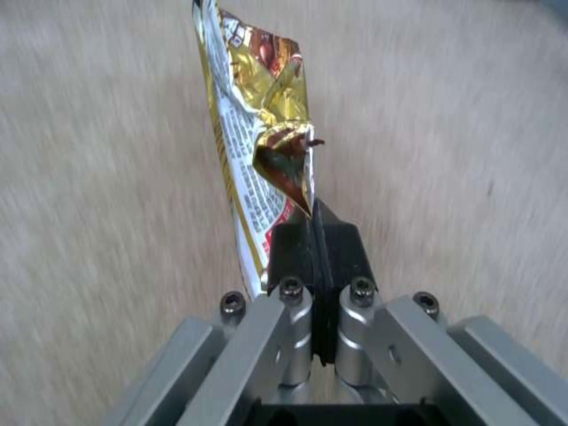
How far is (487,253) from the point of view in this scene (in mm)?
205

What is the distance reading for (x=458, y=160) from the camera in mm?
265

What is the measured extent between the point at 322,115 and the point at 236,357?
0.237 m

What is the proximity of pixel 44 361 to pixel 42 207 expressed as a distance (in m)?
0.086

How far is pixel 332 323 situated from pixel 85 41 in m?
0.360

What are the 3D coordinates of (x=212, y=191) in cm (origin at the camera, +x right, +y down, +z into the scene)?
(-5.3, -1.1, 21.0)

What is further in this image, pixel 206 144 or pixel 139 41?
pixel 139 41

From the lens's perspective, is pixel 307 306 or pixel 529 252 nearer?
pixel 307 306

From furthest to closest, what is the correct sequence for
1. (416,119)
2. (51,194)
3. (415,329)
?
(416,119) > (51,194) > (415,329)

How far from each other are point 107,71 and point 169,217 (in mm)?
173

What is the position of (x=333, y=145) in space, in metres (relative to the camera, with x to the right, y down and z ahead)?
(0.043, -0.044, 0.255)

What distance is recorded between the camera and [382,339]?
8.3 centimetres

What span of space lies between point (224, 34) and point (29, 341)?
0.152 m

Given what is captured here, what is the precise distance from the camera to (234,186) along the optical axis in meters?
0.145

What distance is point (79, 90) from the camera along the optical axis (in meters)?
0.263

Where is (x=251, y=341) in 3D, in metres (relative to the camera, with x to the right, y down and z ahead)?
(-0.008, 0.025, 0.073)

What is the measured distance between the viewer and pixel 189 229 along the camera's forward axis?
0.190m

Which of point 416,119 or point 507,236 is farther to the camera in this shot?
point 416,119

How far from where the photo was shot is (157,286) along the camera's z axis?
165 mm

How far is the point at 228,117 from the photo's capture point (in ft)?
0.479

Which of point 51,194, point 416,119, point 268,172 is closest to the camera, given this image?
point 268,172

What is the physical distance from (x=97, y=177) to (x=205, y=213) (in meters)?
0.084

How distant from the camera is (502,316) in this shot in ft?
0.585
